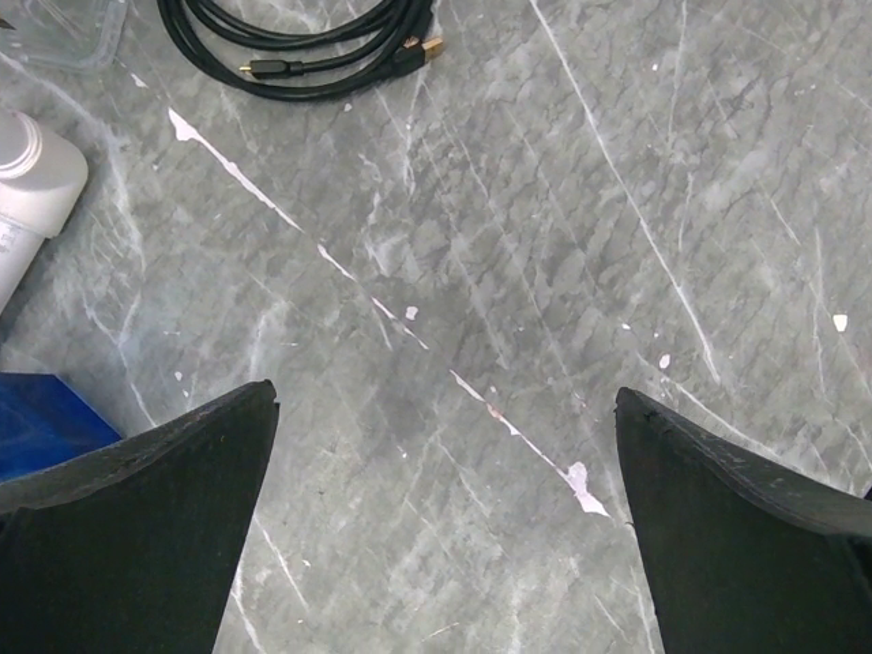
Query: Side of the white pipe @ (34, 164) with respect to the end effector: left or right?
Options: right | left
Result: left
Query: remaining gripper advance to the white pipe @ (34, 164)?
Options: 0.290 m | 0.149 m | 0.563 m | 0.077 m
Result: 0.149 m
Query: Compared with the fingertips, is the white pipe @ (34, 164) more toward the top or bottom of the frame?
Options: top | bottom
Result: top
